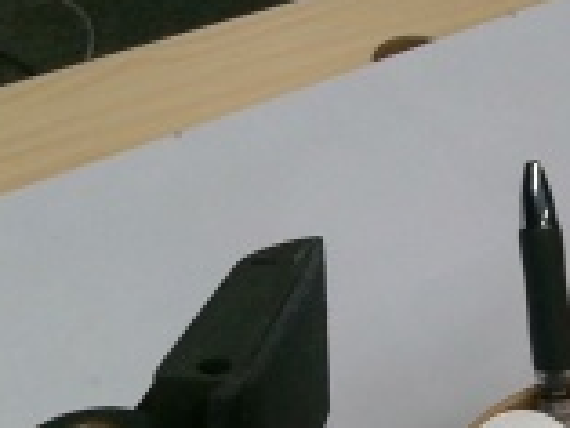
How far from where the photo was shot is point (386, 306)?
320 mm

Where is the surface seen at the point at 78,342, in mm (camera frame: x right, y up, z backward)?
(-76, -50, -321)

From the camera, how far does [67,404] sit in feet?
0.993

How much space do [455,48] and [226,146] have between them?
13.8 centimetres

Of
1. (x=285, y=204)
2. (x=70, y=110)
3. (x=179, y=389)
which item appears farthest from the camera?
(x=70, y=110)

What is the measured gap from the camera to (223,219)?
0.359m

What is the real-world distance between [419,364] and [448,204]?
8.7 cm

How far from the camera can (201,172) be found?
14.92 inches

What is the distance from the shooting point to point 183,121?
43.3cm

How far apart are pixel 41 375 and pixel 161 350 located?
0.139ft

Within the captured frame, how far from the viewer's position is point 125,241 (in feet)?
1.161

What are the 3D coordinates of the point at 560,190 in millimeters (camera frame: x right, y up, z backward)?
(129, 12, -357)

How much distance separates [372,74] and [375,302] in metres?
0.147

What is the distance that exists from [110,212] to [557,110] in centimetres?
22.0

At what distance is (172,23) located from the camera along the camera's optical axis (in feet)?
5.116

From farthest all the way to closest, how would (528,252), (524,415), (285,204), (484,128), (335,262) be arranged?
(484,128) > (285,204) > (335,262) > (528,252) > (524,415)

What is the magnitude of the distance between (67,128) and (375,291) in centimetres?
19.3

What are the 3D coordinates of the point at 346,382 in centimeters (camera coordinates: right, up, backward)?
(2.3, -6.4, -29.8)

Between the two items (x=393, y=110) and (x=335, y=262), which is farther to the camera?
(x=393, y=110)

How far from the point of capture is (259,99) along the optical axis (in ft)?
1.452

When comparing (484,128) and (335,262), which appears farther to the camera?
(484,128)

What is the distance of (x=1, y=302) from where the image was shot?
1.103 ft

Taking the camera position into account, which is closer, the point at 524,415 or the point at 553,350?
the point at 524,415
